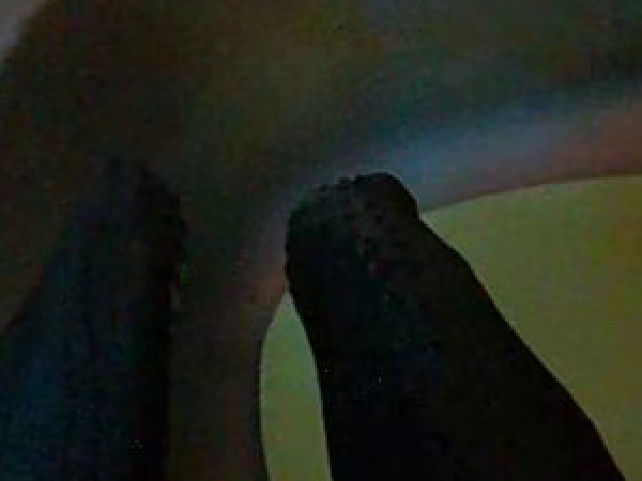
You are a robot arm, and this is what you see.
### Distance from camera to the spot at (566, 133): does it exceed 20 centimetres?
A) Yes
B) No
A)

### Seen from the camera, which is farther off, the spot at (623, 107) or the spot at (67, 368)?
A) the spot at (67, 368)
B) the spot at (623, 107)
B)

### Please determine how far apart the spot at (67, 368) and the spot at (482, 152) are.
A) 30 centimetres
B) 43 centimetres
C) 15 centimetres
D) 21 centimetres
A)

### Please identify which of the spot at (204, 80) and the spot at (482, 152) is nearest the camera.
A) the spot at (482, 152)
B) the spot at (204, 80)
B)

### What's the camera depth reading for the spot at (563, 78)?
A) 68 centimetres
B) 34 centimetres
B)

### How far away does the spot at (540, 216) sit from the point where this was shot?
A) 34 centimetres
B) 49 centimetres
A)

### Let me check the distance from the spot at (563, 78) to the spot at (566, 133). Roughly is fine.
2 centimetres

